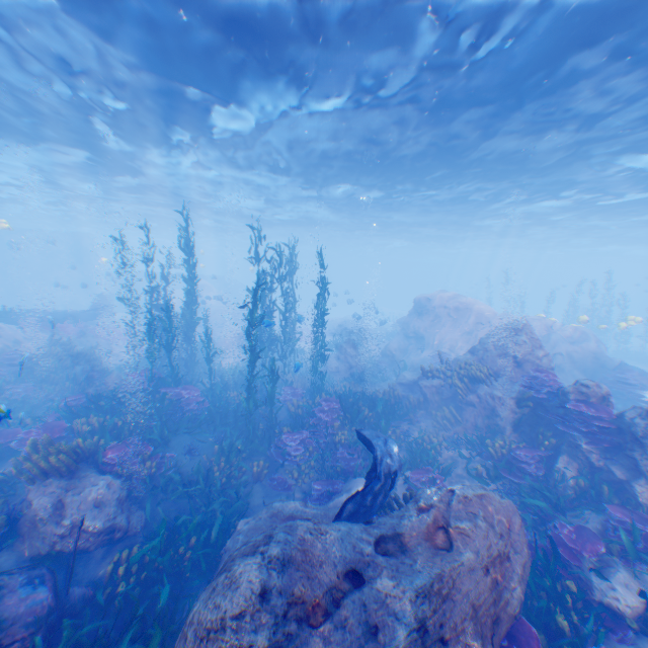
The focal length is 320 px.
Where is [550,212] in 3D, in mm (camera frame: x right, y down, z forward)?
(19273, -9528, 27594)

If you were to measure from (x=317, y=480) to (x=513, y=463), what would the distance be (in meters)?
5.78

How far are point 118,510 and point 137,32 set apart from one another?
41.4 feet

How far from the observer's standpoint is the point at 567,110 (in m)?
12.2

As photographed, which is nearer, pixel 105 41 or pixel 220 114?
pixel 105 41

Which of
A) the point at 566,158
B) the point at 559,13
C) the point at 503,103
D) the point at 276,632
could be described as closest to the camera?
the point at 276,632

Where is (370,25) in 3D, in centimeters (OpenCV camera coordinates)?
(122, -791, 859)

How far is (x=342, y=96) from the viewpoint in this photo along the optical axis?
11.9 m

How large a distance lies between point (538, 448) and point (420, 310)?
14.7 meters

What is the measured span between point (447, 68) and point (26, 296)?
43751 mm

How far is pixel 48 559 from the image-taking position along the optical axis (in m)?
6.69

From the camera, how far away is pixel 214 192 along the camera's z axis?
84.1ft

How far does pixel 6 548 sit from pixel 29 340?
15.0 metres

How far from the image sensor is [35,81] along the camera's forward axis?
11680 mm

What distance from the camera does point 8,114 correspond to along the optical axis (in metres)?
14.2

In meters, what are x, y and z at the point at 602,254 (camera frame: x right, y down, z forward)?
(47.38, -11.78, 55.03)

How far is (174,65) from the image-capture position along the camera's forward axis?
34.4 feet

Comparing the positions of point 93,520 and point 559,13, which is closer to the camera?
point 93,520

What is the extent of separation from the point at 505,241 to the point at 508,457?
43067 millimetres

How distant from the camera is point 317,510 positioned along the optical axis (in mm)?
7508

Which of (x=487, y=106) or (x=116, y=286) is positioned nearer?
(x=487, y=106)

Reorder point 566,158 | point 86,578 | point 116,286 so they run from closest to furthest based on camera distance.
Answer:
point 86,578
point 566,158
point 116,286

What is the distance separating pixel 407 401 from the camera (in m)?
14.2
